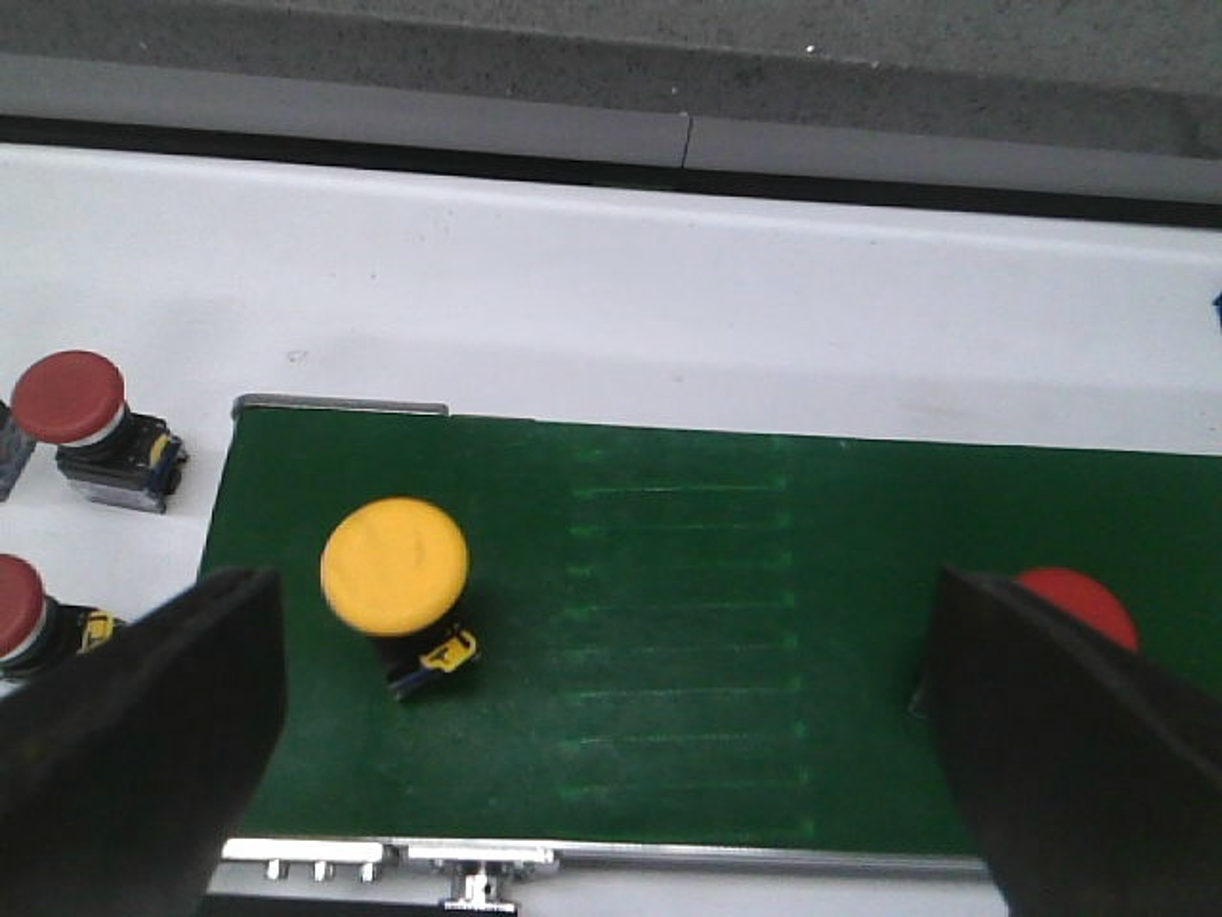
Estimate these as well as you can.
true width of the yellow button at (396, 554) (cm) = 4.0
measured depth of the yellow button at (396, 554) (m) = 0.264
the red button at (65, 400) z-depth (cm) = 33.2
